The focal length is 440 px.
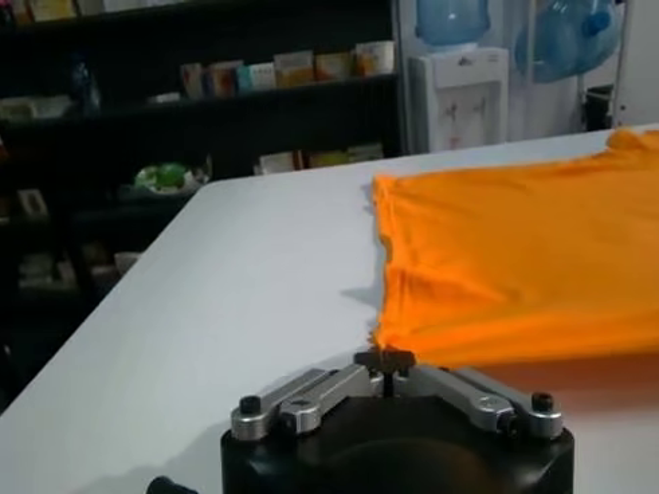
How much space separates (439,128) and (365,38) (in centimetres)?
51.9

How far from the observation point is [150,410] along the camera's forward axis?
0.905 feet

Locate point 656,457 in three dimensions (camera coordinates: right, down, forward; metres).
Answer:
(0.149, 0.096, 0.187)

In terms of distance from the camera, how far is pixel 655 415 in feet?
0.68

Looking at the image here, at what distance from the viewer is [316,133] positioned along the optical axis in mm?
1931

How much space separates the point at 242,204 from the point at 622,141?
524 mm

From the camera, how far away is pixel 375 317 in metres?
0.33

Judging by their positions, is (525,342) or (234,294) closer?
(525,342)

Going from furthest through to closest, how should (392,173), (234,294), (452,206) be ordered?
1. (392,173)
2. (452,206)
3. (234,294)

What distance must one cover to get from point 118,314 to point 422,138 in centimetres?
146.7

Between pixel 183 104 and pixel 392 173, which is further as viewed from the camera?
pixel 183 104

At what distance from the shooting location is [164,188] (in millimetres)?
1781

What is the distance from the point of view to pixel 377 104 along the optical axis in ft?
6.14

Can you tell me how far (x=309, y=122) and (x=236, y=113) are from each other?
307mm

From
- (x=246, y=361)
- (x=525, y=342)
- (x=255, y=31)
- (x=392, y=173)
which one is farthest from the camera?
(x=255, y=31)

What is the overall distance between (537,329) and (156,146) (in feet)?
6.51

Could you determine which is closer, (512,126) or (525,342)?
(525,342)

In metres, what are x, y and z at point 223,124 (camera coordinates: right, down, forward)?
(-0.449, -0.524, 1.924)

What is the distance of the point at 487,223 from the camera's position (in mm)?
432

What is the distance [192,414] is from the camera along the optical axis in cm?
26.7

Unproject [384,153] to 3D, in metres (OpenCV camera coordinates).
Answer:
(0.243, -0.406, 1.915)

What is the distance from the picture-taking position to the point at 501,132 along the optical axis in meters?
1.59

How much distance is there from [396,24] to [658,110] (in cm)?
128.0
